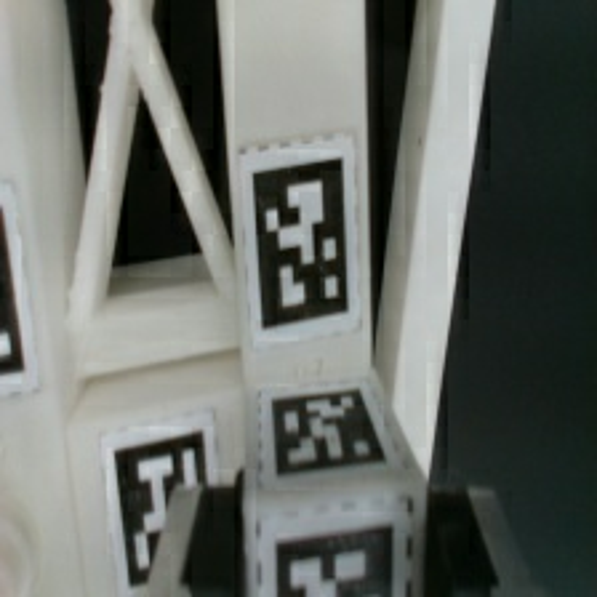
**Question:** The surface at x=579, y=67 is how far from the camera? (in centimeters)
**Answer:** The depth is 18.6 centimeters.

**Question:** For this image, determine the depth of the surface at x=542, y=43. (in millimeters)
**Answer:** Estimated at 182 millimeters.

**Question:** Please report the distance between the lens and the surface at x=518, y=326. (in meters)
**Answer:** 0.200 meters from the camera.

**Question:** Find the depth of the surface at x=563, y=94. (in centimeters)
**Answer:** The surface at x=563, y=94 sits about 18.7 centimeters away.

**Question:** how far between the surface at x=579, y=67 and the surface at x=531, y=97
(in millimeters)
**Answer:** Around 23 millimeters.

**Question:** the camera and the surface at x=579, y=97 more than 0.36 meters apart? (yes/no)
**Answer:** no

